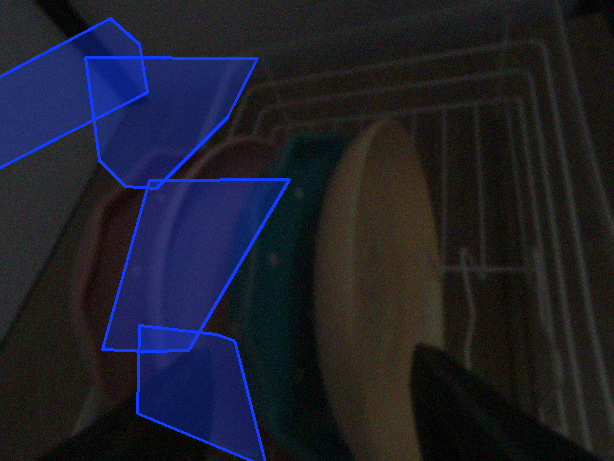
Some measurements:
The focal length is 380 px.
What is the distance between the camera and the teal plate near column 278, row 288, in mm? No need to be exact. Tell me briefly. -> Maybe 184 mm.
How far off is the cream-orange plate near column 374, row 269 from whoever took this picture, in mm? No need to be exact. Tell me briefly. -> 230 mm, roughly.
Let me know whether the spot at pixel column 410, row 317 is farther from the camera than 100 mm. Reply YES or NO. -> YES
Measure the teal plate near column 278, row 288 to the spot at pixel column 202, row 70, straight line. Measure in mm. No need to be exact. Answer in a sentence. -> I get 591 mm.
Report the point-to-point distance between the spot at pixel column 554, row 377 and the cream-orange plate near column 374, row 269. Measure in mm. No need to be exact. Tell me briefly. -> Looks like 160 mm.
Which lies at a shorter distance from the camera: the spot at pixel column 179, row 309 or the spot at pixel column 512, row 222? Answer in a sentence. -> I'd say the spot at pixel column 179, row 309.
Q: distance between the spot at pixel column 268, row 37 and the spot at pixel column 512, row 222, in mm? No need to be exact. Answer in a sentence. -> The distance is about 460 mm.
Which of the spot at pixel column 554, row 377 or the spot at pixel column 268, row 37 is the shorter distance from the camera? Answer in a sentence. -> It looks like the spot at pixel column 554, row 377 is nearer.
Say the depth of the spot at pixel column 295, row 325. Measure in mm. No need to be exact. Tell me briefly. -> Roughly 189 mm from the viewpoint.
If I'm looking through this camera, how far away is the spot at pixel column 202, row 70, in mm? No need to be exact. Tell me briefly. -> About 655 mm.
